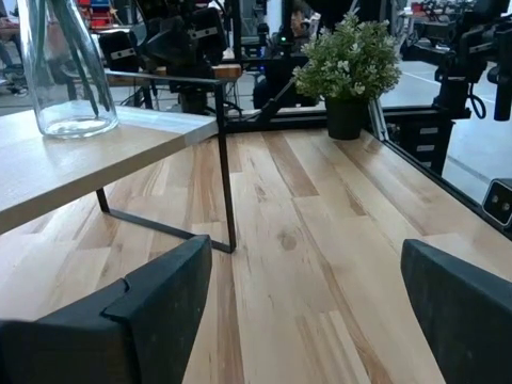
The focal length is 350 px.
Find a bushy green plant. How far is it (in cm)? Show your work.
Position in the image: (352, 70)
Endpoints: (307, 56), (397, 56)
Size in the image = 397 − 307 = 90 px
Real size ≈ 15.9 cm
Depth = focal length × real size / size in the image = 350 × 15.9 / 90 = 61.8 cm
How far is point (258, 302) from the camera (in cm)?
31.8
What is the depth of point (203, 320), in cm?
29.9
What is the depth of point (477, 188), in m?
2.446
